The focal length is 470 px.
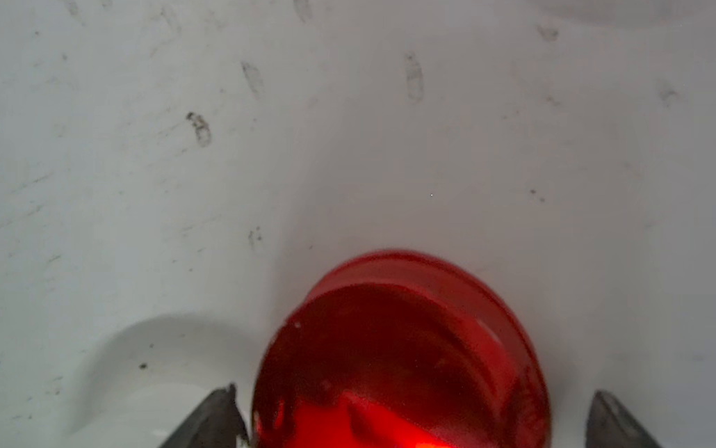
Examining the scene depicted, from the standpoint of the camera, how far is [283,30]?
10.6cm

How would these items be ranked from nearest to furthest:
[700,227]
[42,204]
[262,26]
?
[700,227] < [262,26] < [42,204]

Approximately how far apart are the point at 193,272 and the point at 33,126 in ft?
0.19

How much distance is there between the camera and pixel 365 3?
10.0 cm

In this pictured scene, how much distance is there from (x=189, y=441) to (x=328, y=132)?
0.06m

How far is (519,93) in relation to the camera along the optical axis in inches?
3.67

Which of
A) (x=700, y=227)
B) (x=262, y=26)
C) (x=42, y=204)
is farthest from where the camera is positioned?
(x=42, y=204)

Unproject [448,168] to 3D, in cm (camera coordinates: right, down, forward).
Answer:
(2.0, -1.2, 10.0)

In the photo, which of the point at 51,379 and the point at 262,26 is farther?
the point at 51,379

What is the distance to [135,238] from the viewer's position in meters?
0.13

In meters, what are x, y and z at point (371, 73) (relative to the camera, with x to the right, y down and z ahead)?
(0.003, -0.032, 0.102)

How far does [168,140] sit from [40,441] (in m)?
0.09

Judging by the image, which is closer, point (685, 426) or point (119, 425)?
point (685, 426)

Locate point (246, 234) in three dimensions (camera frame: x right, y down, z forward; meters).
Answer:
(-0.026, 0.001, 0.117)

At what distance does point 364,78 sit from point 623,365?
0.08 meters

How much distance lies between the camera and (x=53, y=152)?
0.423ft

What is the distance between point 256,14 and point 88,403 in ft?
0.34

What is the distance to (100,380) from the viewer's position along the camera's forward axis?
0.440 feet

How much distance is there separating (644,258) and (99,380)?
134 mm

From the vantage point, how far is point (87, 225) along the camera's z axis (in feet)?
0.42

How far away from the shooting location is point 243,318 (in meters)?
0.12

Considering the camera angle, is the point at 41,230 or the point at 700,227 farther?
the point at 41,230

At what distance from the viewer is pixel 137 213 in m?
0.12
